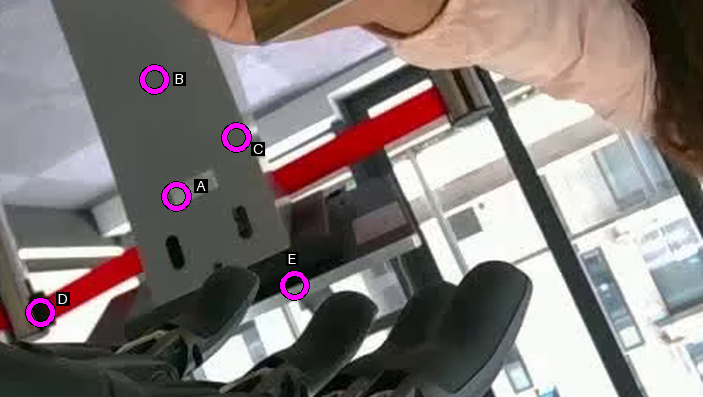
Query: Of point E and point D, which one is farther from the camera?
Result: point D
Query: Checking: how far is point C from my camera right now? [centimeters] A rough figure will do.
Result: 105 cm
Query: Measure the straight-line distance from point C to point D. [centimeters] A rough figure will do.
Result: 57 cm
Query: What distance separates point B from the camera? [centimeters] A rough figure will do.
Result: 108 cm
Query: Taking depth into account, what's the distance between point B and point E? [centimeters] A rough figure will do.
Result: 38 cm
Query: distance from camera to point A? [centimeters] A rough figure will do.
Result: 103 cm
